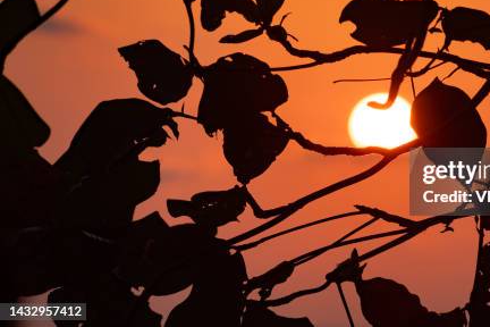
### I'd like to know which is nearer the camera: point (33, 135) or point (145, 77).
point (33, 135)

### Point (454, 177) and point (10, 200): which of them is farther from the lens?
point (454, 177)

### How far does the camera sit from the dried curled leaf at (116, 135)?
~45.3 inches

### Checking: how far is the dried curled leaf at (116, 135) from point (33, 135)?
~5.5 inches

